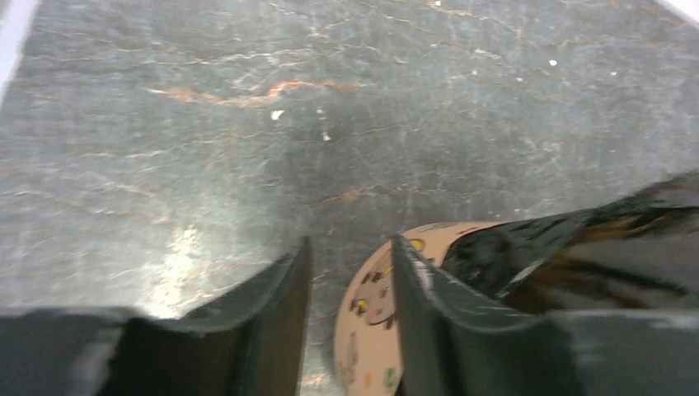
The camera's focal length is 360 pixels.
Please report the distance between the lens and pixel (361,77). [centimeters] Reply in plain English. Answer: The camera is separated from pixel (361,77) by 33.4 cm.
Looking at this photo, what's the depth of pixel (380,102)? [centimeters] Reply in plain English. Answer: Relative to the camera, pixel (380,102) sits at a depth of 33.9 cm.
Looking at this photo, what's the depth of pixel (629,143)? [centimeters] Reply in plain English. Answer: Relative to the camera, pixel (629,143) sits at a depth of 44.5 cm.
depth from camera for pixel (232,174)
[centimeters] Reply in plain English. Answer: From the lens, pixel (232,174) is about 29.6 cm away.
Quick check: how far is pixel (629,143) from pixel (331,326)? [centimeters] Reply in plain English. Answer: The vector from pixel (629,143) to pixel (331,326) has a length of 43.0 cm.
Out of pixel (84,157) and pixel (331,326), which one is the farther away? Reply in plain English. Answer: Between pixel (84,157) and pixel (331,326), the object deeper in the scene is pixel (331,326).
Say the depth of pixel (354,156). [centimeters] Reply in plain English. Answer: From the viewpoint of this photo, pixel (354,156) is 33.0 cm away.
